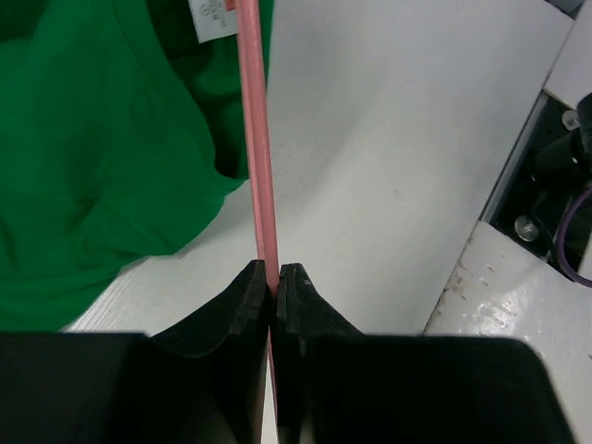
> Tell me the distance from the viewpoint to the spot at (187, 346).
About 66 mm.
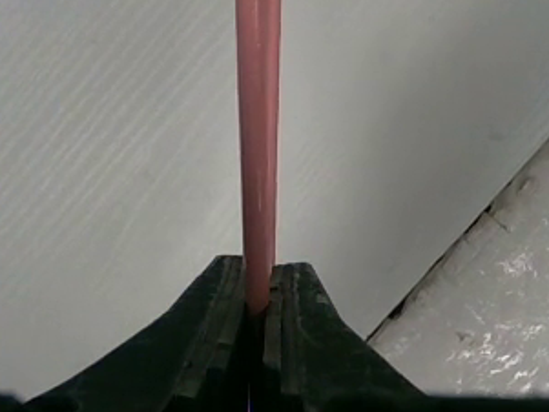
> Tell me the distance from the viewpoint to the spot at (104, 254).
About 254 mm.
